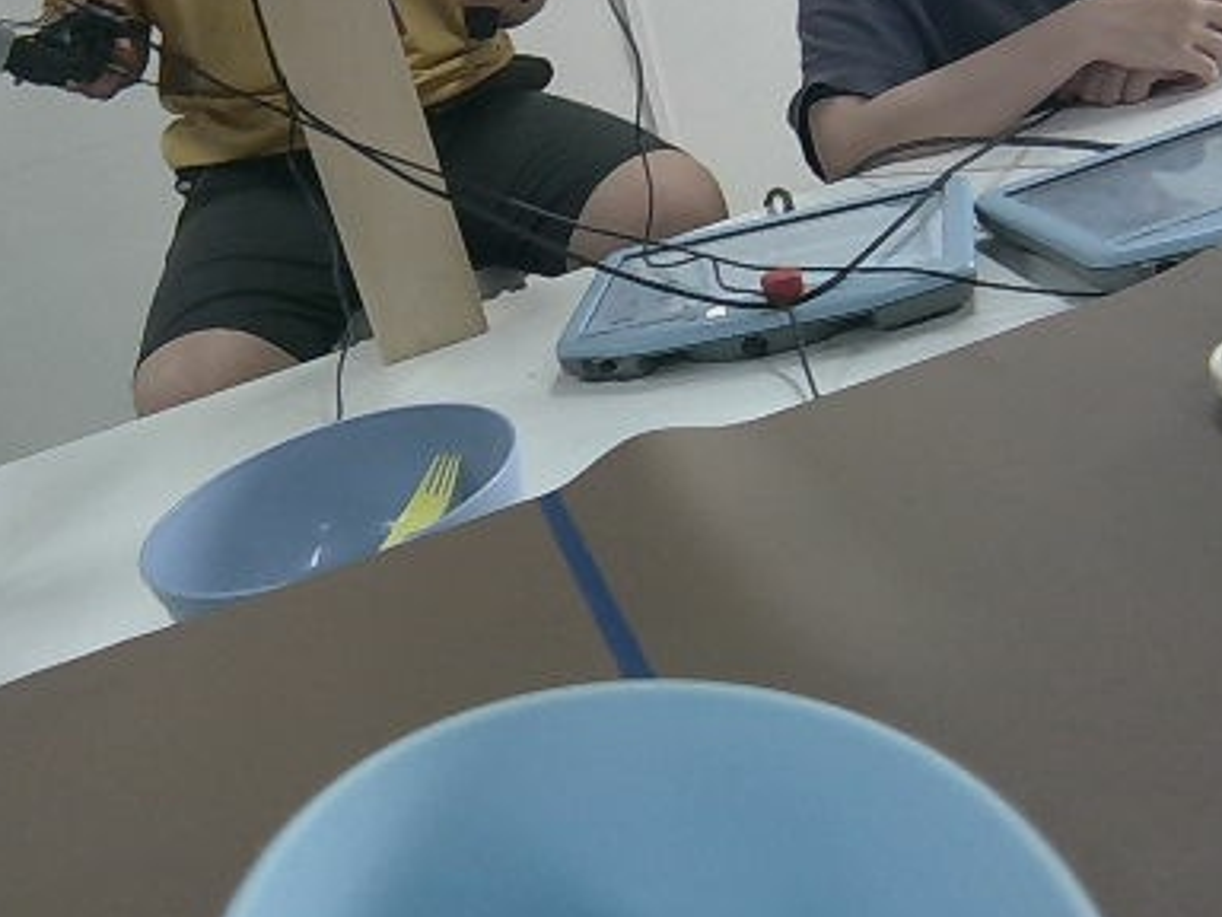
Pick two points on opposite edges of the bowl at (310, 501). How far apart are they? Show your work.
Real size ≈ 19.4 cm
Edge pixels: (142, 565), (513, 429)
Apparent size = sqrt((513 - 142)^2 + (565 - 429)^2) = 395 px
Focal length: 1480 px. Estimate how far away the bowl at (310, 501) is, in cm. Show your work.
Depth = focal length * real size / apparent size = 1480 * 19.4 / 395 = 72.7 cm
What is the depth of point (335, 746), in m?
0.505
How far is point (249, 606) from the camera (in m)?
0.625
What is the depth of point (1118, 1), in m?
1.277
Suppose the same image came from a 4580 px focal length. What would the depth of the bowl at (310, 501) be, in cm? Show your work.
Depth = focal length * real size / apparent size = 4580 * 19.4 / 395 = 224.9 cm
